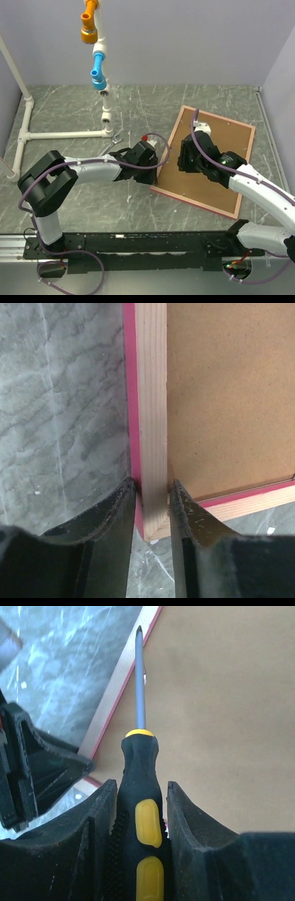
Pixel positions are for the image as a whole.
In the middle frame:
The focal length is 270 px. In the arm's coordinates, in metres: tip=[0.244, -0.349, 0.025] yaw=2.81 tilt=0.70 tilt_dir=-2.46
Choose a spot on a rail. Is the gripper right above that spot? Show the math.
Rail: at (153, 395)
Where the gripper would land: (153, 483)
Error right in the picture: about -0.003 m
Error up in the picture: about 0.050 m
Picture right, in the arm's axes = (cos(yaw), sin(yaw)) = (cos(2.81), sin(2.81)) = (-0.946, 0.326)
Picture up, in the arm's axes = (-sin(yaw), cos(yaw)) = (-0.326, -0.946)
Move = error right * picture right + error up * picture up = -0.003 * (-0.946, 0.326) + 0.050 * (-0.326, -0.946) = (-0.013, -0.048) m
New position = tip + move = (0.244, -0.349) + (-0.013, -0.048) = (0.231, -0.397) m
Distance to move = sqrt((-0.013)^2 + (-0.048)^2) = 0.050 m
Lined up (within 0.02 m)? 0.050 >= 0.02, so no
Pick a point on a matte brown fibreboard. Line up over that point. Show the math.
Matte brown fibreboard: at (285, 389)
Where the gripper would land: (153, 483)
Error right in the picture: about 0.087 m
Error up in the picture: about 0.051 m
Picture right, in the arm's axes = (cos(yaw), sin(yaw)) = (cos(2.81), sin(2.81)) = (-0.946, 0.326)
Picture up, in the arm's axes = (-sin(yaw), cos(yaw)) = (-0.326, -0.946)
Move = error right * picture right + error up * picture up = 0.087 * (-0.946, 0.326) + 0.051 * (-0.326, -0.946) = (-0.099, -0.020) m
New position = tip + move = (0.244, -0.349) + (-0.099, -0.020) = (0.145, -0.369) m
Distance to move = sqrt((-0.099)^2 + (-0.020)^2) = 0.101 m
Already lined up (within 0.02 m)? 0.101 >= 0.02, so no
